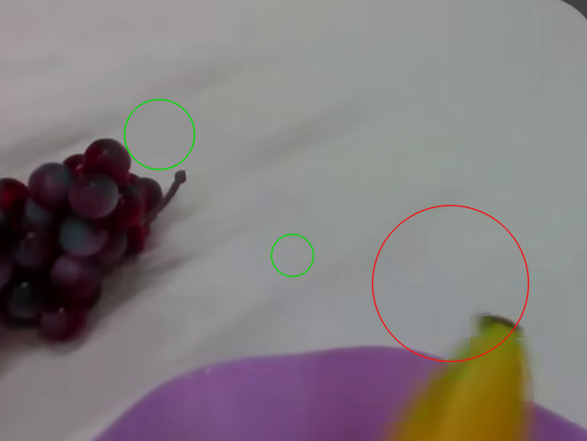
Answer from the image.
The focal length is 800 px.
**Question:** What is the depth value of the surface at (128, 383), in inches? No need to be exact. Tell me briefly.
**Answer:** 13 in or so.

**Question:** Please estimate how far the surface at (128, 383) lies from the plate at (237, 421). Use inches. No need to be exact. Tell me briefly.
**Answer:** Close to 3 in.

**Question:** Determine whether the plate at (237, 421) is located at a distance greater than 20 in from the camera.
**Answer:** No

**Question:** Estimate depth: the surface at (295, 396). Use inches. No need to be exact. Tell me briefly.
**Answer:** Approximately 11 in.

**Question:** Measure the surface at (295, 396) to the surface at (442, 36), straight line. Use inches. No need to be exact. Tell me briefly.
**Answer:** Roughly 14 in in a straight line.

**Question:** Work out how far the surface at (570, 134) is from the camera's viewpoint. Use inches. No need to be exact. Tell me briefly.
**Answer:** 18 in, roughly.

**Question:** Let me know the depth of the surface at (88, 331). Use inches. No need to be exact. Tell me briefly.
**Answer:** Maybe 14 in.

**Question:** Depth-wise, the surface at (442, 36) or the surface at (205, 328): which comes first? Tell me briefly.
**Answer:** The surface at (205, 328), I think.

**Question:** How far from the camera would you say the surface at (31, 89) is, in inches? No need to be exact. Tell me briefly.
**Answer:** 19 in from the camera.

